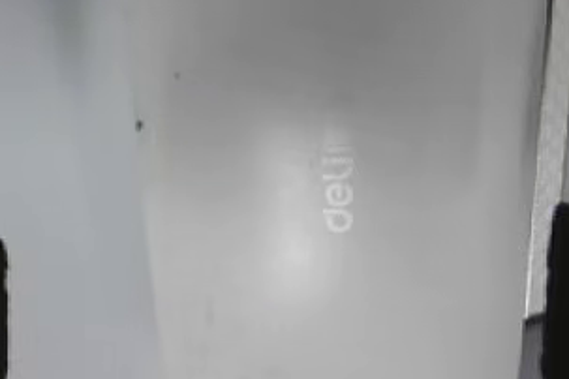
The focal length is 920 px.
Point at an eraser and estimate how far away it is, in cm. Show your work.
Pixel: (335, 59)
Edges: (133, 74), (539, 66)
Size in pixels = √((539 - 133)² + (74 - 66)²) = 406 px
True size ≈ 6.0 cm
Depth = focal length × true size / size in pixels = 920 × 6.0 / 406 = 13.6 cm
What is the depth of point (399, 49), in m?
0.133
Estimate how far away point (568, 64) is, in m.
0.174
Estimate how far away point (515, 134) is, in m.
0.139
